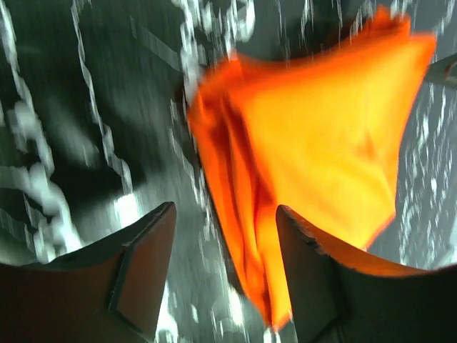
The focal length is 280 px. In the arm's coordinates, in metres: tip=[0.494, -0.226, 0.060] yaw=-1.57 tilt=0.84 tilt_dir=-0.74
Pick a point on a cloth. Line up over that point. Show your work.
Cloth: at (302, 135)
Spot straight below the gripper: (186, 188)
Error right in the image ≈ 0.063 m
Error up in the image ≈ 0.034 m
Image right, in the arm's axes = (cos(yaw), sin(yaw)) = (cos(-1.57), sin(-1.57)) = (0.001, -1.000)
Image up, in the arm's axes = (-sin(yaw), cos(yaw)) = (1.000, 0.001)
Move = error right × image right + error up × image up = 0.063 × (0.001, -1.000) + 0.034 × (1.000, 0.001) = (0.034, -0.063) m
Goal = tip + move = (0.494, -0.226) + (0.034, -0.063) = (0.528, -0.289) m
Length of the move = √(0.034² + (-0.063)²) = 0.072 m
Lined up to begin with (within 0.02 m)? 0.072 ≥ 0.02, so no
